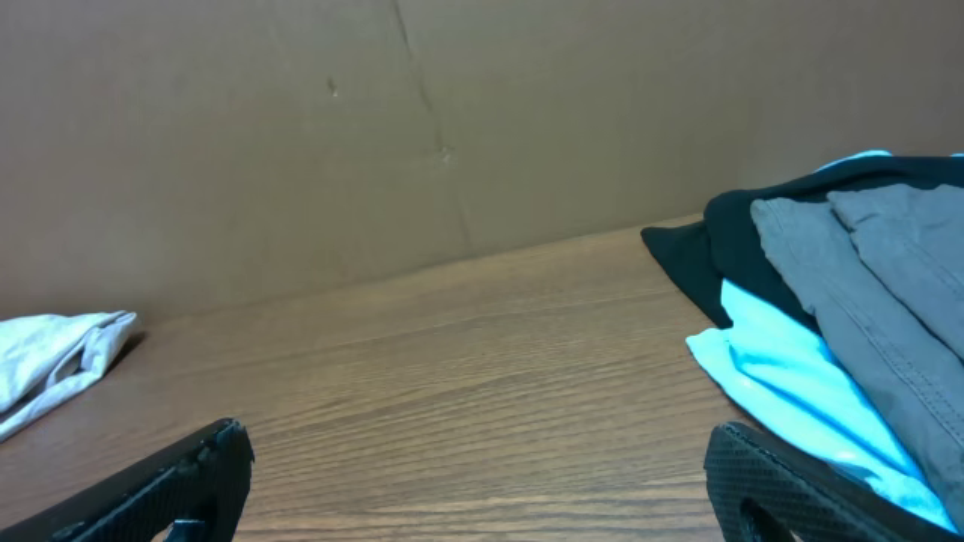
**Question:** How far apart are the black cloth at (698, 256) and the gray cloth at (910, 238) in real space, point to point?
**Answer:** 0.161 meters

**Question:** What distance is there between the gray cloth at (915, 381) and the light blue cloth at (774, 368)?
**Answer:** 0.075 meters

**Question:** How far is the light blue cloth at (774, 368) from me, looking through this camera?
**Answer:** 0.323 meters

